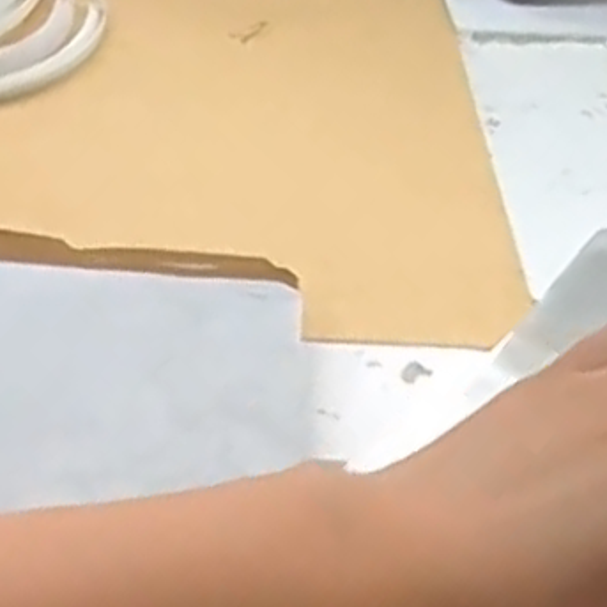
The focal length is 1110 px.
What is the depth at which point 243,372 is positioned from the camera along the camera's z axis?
54.6cm

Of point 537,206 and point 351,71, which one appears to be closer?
point 537,206

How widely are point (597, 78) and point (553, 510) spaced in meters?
0.564

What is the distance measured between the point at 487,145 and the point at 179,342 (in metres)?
0.287

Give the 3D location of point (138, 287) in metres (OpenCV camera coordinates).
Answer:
(-0.084, -0.008, 0.565)

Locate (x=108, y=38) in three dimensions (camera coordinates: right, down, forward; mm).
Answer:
(-138, -188, 772)

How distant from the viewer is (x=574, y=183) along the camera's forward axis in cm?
71.3

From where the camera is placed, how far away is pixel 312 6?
837 mm

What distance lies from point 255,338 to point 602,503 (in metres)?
0.283

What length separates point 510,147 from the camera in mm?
735

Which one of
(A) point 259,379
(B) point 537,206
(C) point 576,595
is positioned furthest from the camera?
(B) point 537,206

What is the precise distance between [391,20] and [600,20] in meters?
0.165

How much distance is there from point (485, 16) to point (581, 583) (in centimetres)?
64.1

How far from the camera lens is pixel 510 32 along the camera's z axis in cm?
84.4

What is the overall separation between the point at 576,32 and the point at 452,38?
10.0cm

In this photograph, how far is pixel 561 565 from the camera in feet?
0.940

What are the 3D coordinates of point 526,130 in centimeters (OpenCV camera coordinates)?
(14.8, -11.6, 74.8)

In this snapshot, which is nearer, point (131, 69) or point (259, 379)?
point (259, 379)

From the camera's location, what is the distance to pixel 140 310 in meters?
0.556

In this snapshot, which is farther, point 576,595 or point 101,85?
point 101,85

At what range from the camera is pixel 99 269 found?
1.895 feet

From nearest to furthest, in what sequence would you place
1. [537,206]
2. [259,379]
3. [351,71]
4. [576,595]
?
[576,595], [259,379], [537,206], [351,71]

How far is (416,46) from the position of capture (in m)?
0.812
